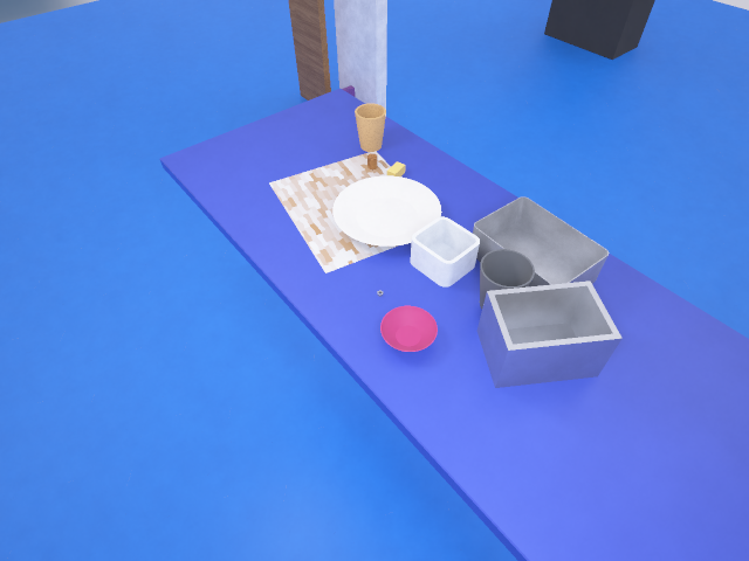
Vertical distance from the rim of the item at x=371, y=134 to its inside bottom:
83 mm
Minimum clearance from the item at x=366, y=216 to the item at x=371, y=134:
124 mm
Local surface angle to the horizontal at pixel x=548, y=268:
0°
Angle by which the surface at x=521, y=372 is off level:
90°
